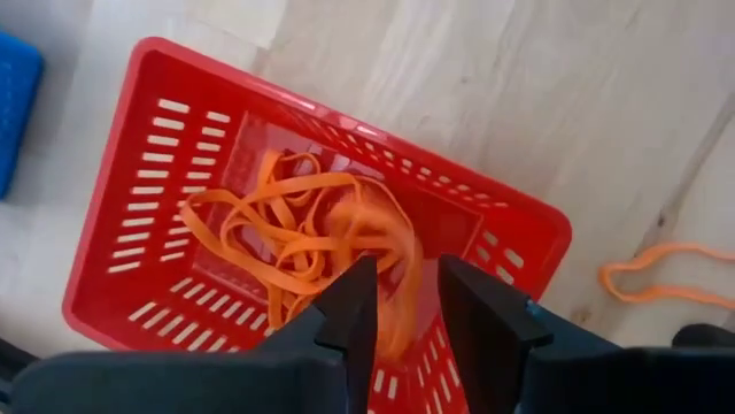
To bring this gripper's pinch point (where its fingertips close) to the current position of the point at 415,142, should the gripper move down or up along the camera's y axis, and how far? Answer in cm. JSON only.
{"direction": "up", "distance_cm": 5.0}

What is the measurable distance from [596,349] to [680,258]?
0.480 ft

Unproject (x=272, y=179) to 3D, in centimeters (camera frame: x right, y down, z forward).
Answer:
(-4.5, -1.4, 17.0)

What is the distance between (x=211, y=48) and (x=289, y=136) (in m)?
0.06

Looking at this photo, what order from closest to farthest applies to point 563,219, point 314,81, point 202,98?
point 563,219 < point 202,98 < point 314,81

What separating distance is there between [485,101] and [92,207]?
0.16 metres

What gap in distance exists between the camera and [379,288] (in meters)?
0.17

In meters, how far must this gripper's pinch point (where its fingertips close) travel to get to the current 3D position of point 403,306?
0.07

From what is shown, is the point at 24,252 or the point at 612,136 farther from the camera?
the point at 24,252

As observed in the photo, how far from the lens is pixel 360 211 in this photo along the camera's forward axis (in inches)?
6.40

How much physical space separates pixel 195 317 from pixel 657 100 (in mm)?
219

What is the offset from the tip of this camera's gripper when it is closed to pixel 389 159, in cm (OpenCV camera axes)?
(-0.3, -3.8, 3.2)

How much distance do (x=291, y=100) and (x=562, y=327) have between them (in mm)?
94

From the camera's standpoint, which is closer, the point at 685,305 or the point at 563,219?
the point at 563,219

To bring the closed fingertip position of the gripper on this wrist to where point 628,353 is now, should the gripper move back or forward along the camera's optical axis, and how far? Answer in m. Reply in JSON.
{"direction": "back", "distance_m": 0.073}

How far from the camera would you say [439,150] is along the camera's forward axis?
16.8cm

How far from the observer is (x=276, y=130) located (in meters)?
0.17

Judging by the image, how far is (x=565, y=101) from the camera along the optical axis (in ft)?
0.52

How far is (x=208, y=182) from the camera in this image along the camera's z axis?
177 millimetres

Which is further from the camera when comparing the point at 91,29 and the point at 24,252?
the point at 24,252

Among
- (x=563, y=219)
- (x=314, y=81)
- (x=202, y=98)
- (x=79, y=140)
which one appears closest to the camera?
(x=563, y=219)

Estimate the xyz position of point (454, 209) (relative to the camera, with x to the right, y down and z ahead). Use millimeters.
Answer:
(38, 0, 169)

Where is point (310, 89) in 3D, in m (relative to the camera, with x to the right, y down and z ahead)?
(-0.028, -0.056, 0.172)

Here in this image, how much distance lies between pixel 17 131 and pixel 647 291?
0.32 meters

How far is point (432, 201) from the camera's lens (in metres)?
0.17

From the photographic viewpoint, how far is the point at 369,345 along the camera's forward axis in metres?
0.09

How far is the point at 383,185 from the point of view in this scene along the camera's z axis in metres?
0.17
